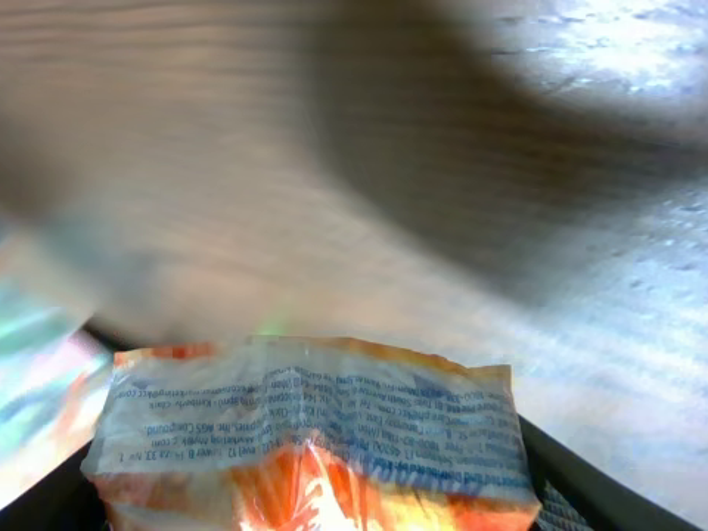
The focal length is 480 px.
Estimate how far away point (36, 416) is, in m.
0.875
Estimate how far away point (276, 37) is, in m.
0.089
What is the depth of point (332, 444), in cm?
6.7
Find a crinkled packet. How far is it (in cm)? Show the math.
Position in the image: (288, 434)
Edges: (96, 433), (519, 433)
Apparent size = 519 - 96 = 423 px
Real size ≈ 6.5 cm
Distance from the camera = focal length · real size / apparent size = 480 · 6.5 / 423 = 7.4 cm
